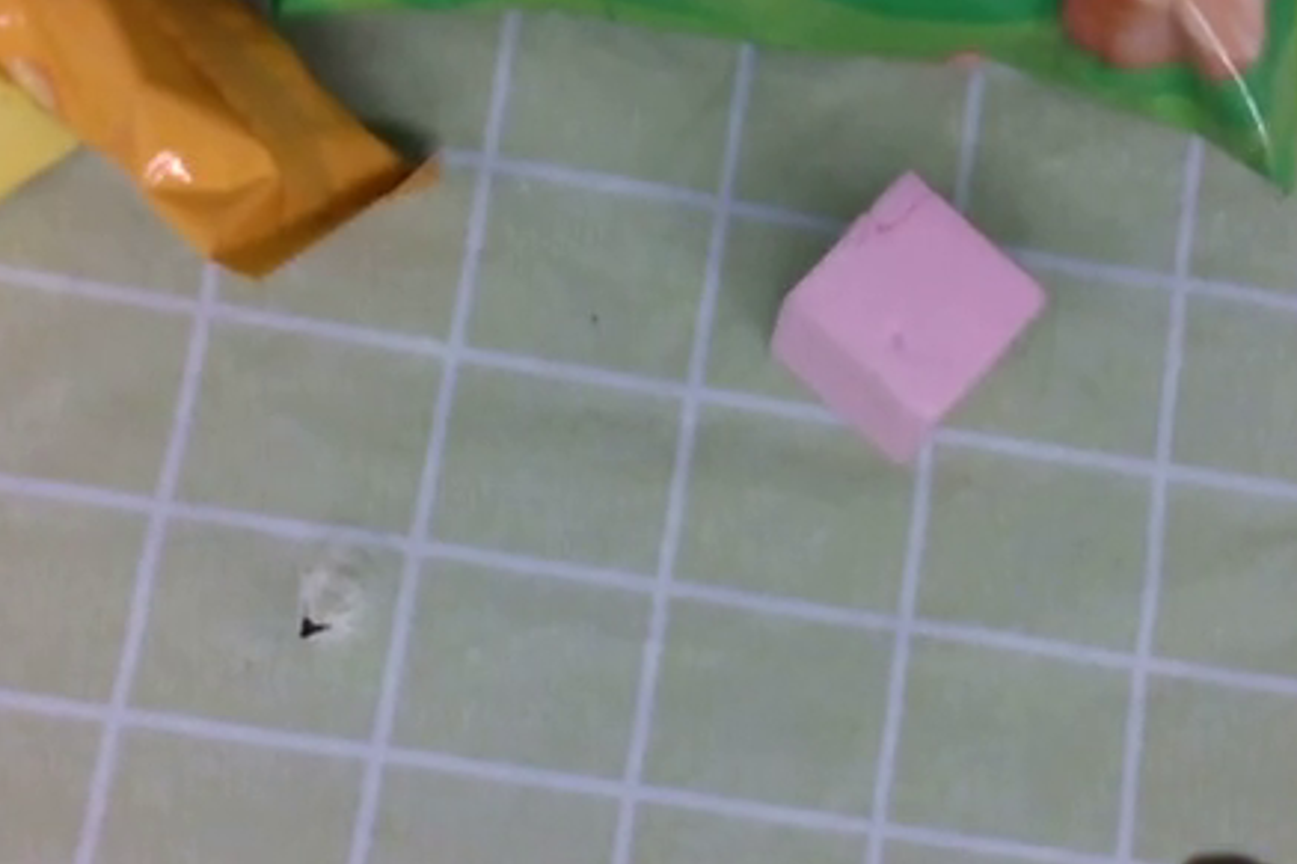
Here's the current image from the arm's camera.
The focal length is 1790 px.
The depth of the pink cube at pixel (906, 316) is 327 mm.
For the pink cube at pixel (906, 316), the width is 45 mm.
